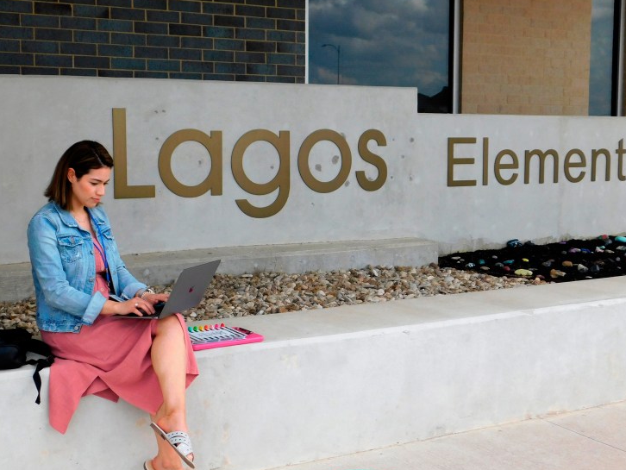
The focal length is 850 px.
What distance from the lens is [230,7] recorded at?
8342mm

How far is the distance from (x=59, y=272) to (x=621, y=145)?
7.32m

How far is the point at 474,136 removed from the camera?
26.5 ft

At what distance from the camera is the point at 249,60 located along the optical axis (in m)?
8.48

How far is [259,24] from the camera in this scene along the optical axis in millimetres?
8508

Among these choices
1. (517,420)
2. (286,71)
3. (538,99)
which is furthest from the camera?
(538,99)

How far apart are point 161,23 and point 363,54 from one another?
2470 mm

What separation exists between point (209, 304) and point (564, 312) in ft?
7.58

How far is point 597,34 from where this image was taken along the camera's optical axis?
11276 millimetres

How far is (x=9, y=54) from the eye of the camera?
741cm

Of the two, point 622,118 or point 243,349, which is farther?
point 622,118

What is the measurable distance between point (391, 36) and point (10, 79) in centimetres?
482

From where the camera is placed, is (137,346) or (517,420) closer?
(137,346)

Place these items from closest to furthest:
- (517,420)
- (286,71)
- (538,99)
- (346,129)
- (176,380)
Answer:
(176,380) < (517,420) < (346,129) < (286,71) < (538,99)

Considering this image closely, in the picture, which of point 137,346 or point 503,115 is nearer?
point 137,346

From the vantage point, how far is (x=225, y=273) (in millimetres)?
6404

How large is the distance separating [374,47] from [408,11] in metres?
0.62

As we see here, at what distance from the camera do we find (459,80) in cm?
987

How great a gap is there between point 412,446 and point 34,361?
1.78 meters

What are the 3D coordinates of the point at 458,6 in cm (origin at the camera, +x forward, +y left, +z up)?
(982, -169, 265)

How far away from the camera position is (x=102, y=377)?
129 inches

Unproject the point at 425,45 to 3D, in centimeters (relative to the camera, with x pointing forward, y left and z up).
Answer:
(981, -130, 220)

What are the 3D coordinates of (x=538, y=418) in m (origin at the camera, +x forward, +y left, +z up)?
(4.41, -1.16, -0.95)
